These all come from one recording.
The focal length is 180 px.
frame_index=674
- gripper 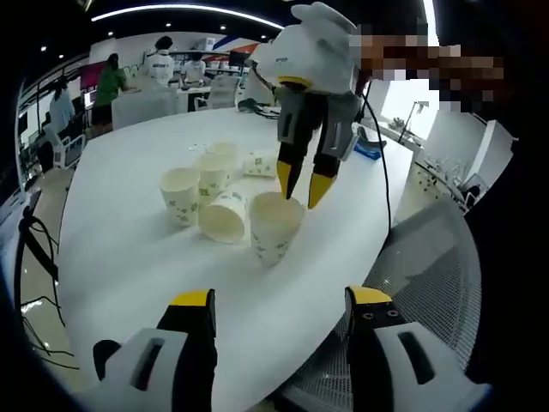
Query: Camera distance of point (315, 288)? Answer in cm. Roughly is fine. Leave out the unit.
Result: 25
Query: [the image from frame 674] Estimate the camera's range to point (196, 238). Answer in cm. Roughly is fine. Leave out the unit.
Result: 28
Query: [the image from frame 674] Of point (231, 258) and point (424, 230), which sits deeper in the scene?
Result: point (424, 230)
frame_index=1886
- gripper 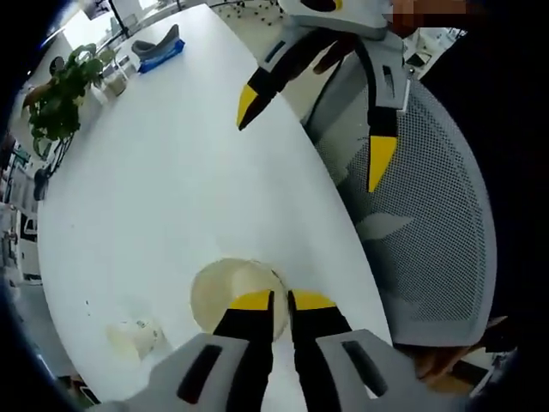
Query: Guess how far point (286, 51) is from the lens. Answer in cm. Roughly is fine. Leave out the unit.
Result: 12
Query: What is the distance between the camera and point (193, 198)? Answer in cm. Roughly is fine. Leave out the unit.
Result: 25
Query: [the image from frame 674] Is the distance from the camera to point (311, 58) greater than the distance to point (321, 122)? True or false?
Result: false
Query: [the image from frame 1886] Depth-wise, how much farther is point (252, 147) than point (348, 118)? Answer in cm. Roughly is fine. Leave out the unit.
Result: 5
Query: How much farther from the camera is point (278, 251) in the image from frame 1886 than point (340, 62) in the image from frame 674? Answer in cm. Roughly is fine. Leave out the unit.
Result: 14
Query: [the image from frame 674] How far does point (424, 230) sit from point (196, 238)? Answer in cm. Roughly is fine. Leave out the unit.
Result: 47
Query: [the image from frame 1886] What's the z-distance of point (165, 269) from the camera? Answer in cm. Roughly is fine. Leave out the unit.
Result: 22
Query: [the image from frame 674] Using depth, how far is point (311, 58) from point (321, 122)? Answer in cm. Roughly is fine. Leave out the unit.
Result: 9
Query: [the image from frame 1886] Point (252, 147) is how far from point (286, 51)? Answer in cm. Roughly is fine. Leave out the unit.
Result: 17
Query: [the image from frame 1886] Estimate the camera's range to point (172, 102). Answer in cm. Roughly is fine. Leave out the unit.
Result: 30
